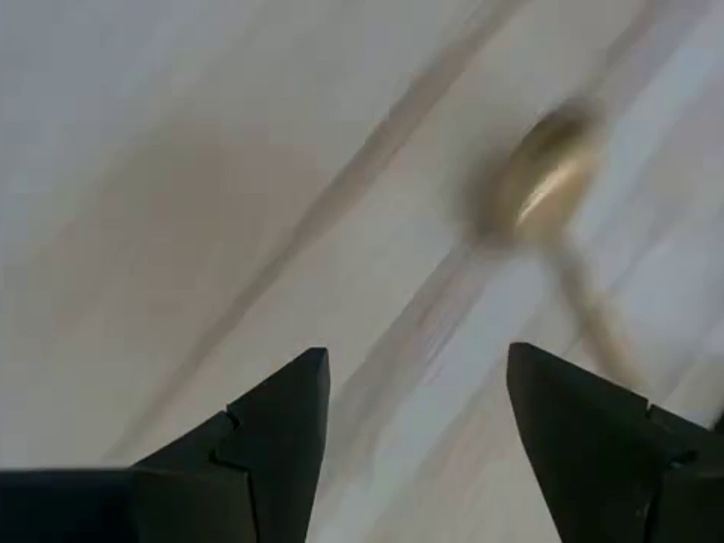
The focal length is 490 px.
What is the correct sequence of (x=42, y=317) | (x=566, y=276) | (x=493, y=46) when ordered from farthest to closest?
(x=566, y=276) > (x=493, y=46) > (x=42, y=317)

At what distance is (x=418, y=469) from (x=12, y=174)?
0.504 feet

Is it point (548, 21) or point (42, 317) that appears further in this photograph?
point (548, 21)

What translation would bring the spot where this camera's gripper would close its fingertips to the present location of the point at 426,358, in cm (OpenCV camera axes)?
(1.1, 1.0, 6.0)

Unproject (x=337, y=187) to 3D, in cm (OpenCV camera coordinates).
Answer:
(-0.7, -2.5, 14.7)

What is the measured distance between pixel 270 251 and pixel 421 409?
79 mm

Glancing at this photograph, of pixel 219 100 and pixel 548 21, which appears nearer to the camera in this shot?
pixel 219 100

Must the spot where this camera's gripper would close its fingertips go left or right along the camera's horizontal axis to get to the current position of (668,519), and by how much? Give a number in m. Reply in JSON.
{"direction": "right", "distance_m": 0.025}

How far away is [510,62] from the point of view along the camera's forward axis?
0.530 feet

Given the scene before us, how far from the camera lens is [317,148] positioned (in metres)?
0.143

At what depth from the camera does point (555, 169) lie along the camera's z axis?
6.12 inches

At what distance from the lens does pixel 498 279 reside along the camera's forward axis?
0.573 ft

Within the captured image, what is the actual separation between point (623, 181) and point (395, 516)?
154 millimetres

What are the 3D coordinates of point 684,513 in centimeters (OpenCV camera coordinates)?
(3.7, 2.7, 5.4)

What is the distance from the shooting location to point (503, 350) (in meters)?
0.181

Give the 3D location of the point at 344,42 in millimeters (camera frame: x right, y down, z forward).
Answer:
(-5, -65, 140)

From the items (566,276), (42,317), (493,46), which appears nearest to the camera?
(42,317)

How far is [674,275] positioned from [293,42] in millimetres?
184

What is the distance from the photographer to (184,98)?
12.8 centimetres

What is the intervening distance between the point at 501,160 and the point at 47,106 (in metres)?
0.132

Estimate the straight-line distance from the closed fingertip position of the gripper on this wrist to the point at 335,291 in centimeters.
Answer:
5.0

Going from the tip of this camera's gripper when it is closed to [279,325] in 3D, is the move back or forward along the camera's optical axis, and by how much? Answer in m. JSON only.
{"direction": "forward", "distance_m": 0.039}

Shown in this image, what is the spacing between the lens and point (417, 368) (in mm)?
169

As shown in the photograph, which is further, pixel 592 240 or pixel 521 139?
pixel 592 240

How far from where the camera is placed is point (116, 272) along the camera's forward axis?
0.423 ft

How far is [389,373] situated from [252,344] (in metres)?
0.048

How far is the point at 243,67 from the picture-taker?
13.2 centimetres
